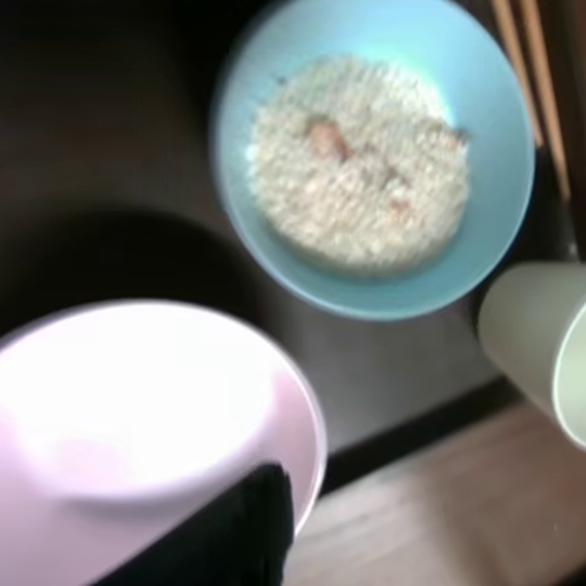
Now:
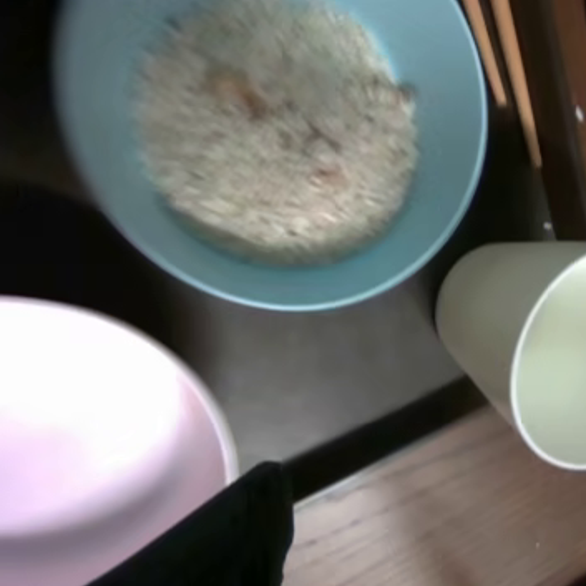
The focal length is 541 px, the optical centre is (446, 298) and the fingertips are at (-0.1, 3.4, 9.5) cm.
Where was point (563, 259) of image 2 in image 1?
out of view
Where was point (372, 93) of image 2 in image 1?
[436, 138]
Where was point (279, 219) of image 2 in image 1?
[360, 242]
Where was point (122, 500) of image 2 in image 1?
[217, 474]
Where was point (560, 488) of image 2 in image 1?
[576, 480]
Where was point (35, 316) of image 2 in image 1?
[177, 318]
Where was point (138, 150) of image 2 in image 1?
[253, 185]
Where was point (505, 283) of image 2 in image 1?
[544, 300]
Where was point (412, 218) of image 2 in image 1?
[466, 242]
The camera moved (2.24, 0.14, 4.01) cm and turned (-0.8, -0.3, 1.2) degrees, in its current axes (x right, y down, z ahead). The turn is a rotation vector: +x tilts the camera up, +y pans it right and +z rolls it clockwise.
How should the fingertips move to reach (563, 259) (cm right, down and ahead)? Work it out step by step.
In image 1: out of view, so can't triangulate
Depth by eye ≈ 16.2 cm
Right of the camera = (x - centre x) × depth / focal length = (563 - 446) × 16.2 / 541 = 3.5 cm
Down from the camera = (y - centre y) × depth / focal length = (259 - 298) × 16.2 / 541 = -1.2 cm
Offset = (right, down, depth) - fingertips = (3.5, -1.2, 16.2) - (-0.1, 3.4, 9.5) = (3.6, -4.6, 6.7) cm
Between the fingers? no
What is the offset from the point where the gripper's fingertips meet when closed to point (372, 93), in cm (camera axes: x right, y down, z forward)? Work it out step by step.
In image 1: (436, 138)
Lens distortion: small
Corrected for the turn = (436, 138) rotated by (0.8, 0.3, -1.2) degrees = (435, 130)
Shift in x = 435 - 372 = 63 px
Pixels from centre = 435 - 446 = -11 px
Depth = (focal length × move right - pixels from centre × move ahead) / shift = (541 × 2.24 - (-11) × 4.01) / 63 = (1211.84 - (-44.11)) / 63 = 1255.95 / 63 = 19.9 cm
Right of the camera = (x - centre x) × depth / focal length = (372 - 446) × 19.9 / 541 = -2.7 cm
Down from the camera = (y - centre y) × depth / focal length = (93 - 298) × 19.9 / 541 = -7.5 cm
Offset = (right, down, depth) - fingertips = (-2.7, -7.5, 19.9) - (-0.1, 3.4, 9.5) = (-2.6, -10.9, 10.4) cm
Between the fingers? no
